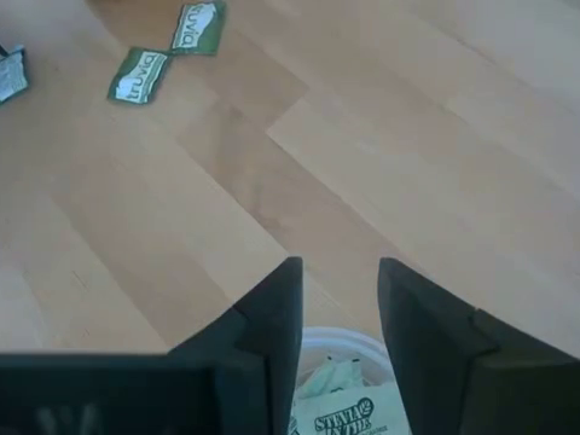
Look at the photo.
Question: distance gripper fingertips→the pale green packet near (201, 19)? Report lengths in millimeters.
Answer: 282 mm

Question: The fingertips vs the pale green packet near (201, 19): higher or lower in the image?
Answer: lower

